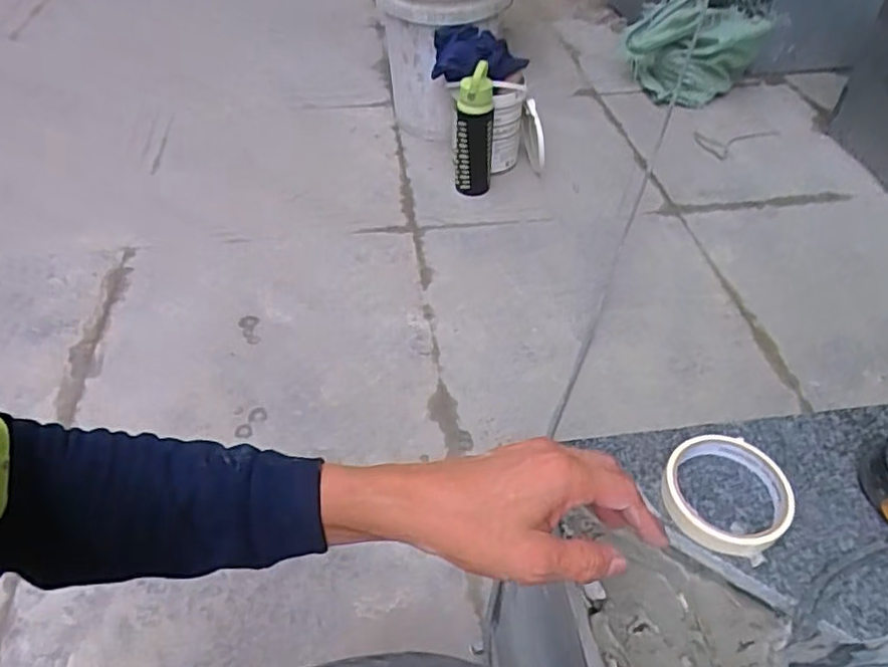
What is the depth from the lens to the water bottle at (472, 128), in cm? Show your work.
Edges: (480, 60), (476, 196)
True span across the line of sight ≈ 30.4 cm
Apparent span = √((480 - 476)² + (196 - 60)²) = 136 px
Focal length ≈ 640 px
Depth = focal length × true span / apparent span = 640 × 30.4 / 136 = 143.1 cm
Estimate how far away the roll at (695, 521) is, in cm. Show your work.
Edges: (661, 497), (795, 497)
True span across the line of sight ≈ 10.0 cm
Apparent span = 795 - 661 = 134 px
Depth = focal length × true span / apparent span = 640 × 10.0 / 134 = 47.8 cm
